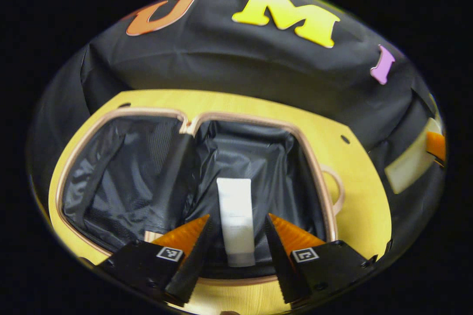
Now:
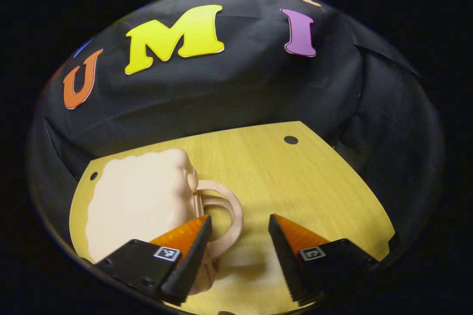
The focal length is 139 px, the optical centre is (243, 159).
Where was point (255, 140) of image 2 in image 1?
[320, 128]
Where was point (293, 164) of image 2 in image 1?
[348, 159]
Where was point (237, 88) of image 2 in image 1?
[325, 79]
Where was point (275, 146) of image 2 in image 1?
[336, 140]
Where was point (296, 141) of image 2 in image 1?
[348, 142]
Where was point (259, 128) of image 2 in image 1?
[321, 119]
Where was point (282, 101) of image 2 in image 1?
[347, 106]
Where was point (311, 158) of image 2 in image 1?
[357, 160]
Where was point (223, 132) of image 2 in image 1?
[293, 110]
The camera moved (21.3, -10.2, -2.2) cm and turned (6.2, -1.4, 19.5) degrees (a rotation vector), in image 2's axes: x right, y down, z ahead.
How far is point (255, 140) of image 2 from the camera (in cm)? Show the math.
Match in image 1: (320, 128)
Lens distortion: too large to triangulate
Estimated depth ≈ 49.9 cm
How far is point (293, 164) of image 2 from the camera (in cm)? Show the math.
Match in image 1: (348, 159)
Lens distortion: too large to triangulate
Estimated depth ≈ 41.3 cm
